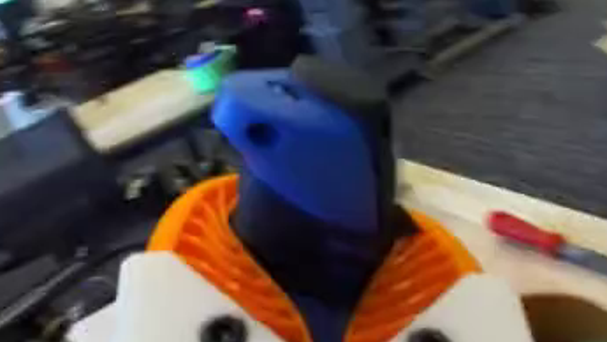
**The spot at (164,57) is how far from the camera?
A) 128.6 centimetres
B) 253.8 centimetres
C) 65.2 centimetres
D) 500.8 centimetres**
D

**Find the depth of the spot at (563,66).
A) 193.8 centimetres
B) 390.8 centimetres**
B

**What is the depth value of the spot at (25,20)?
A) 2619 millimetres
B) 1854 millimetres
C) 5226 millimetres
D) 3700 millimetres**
C

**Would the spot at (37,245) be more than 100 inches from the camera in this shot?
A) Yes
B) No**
B

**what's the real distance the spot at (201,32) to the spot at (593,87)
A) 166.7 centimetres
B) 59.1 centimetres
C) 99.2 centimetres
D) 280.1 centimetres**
D

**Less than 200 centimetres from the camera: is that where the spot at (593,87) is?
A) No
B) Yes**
A

